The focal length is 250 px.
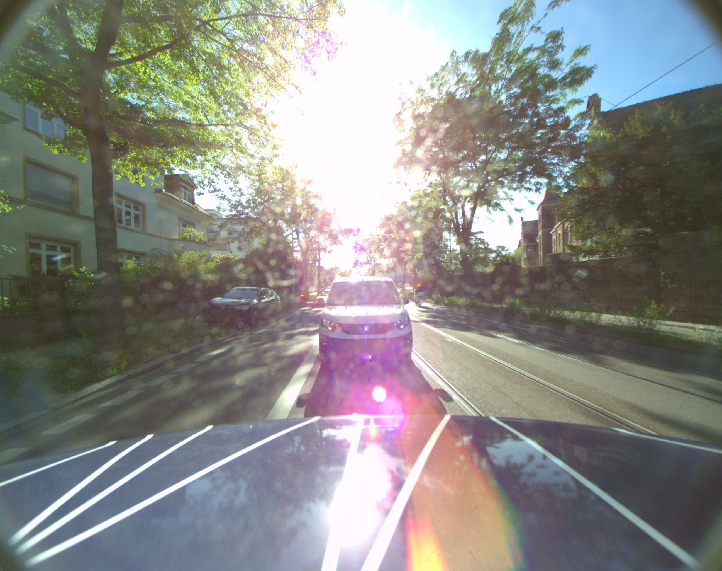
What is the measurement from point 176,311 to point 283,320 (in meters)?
4.83

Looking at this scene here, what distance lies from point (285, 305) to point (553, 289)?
1538cm

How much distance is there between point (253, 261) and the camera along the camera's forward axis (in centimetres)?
2826

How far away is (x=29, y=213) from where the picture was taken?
10.5 metres

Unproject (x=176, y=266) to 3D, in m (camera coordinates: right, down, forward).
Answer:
(-12.56, -1.45, 17.15)

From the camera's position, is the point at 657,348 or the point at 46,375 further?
the point at 657,348

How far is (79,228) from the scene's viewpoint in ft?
40.8

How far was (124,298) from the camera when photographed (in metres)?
12.2

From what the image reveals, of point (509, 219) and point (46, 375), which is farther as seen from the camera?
point (509, 219)

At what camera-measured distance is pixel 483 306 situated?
1395 centimetres

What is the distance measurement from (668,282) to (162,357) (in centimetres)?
1481

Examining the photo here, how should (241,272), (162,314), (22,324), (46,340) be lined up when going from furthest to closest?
1. (241,272)
2. (162,314)
3. (46,340)
4. (22,324)

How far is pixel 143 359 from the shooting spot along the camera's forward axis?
538cm

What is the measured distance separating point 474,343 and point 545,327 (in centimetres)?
373

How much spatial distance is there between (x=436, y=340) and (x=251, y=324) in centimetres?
729

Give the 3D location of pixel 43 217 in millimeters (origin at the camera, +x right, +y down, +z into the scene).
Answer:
(-13871, -3050, 11016)

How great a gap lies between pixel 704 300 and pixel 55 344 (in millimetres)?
18604

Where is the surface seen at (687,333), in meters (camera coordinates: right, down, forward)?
(8.97, 1.24, 7.00)

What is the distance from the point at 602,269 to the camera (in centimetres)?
1049

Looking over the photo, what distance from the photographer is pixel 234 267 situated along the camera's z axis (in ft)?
75.2

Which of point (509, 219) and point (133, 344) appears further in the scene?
point (509, 219)

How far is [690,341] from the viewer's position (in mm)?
5748

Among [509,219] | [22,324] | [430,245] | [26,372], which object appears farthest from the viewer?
[430,245]
